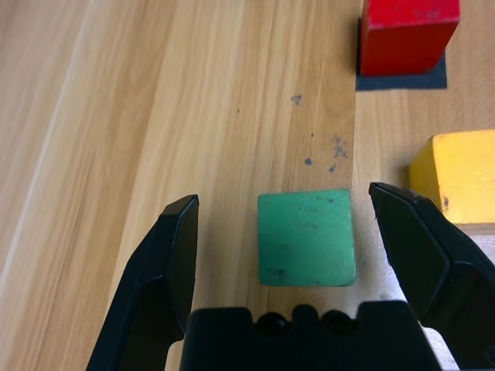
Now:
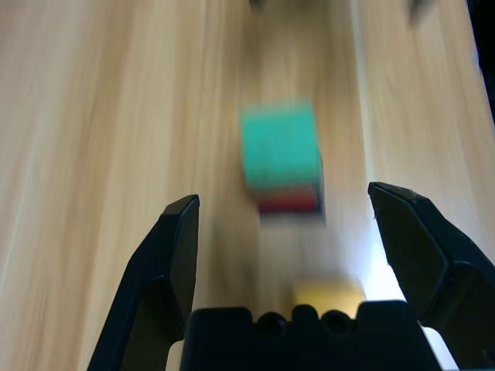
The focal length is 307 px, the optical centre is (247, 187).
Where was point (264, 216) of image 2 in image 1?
[365, 88]
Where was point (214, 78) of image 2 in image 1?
out of view
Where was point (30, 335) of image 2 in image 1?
[86, 200]
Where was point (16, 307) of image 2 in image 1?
[74, 172]
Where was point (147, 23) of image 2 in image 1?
out of view
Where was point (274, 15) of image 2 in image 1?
out of view
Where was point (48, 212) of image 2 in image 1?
[113, 82]
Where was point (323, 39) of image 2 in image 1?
out of view
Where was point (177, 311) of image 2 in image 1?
on the gripper
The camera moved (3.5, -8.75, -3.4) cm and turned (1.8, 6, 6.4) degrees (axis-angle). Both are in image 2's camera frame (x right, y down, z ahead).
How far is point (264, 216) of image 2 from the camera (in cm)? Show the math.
Match in image 1: (365, 88)
Lens distortion: small
Corrected for the turn = (365, 88) rotated by (-1.8, -6, -6.4) degrees = (318, 91)
Shift in y = 91 - 216 = -125 px
Pixels from centre = 91 - 187 = -96 px
Depth = (focal length × move down - pixels from centre × move ahead) / shift = (307 × (-8.75) - (-96) × (-3.4)) / (-125) = (-2686.25 - 326.4) / (-125) = -3012.65 / (-125) = 24.1 cm
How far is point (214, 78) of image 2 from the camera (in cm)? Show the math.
Match in image 1: out of view, so can't triangulate
Depth by eye ≈ 28.4 cm
